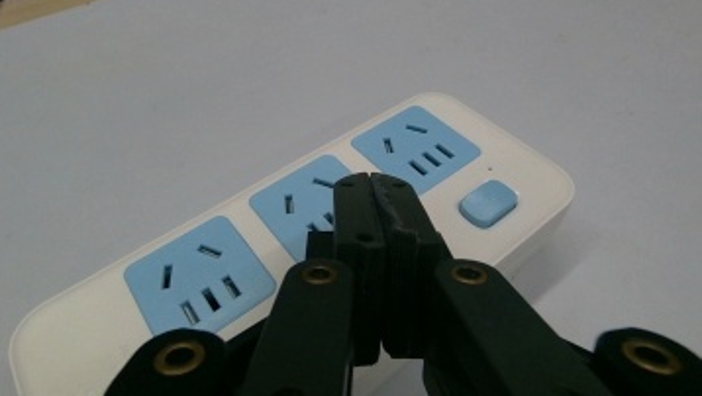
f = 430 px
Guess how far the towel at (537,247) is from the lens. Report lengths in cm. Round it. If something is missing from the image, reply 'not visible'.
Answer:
not visible
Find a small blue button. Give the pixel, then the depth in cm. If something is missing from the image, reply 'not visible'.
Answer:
(489,202), 13 cm
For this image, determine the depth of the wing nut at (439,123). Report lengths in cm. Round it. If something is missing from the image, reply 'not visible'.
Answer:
not visible
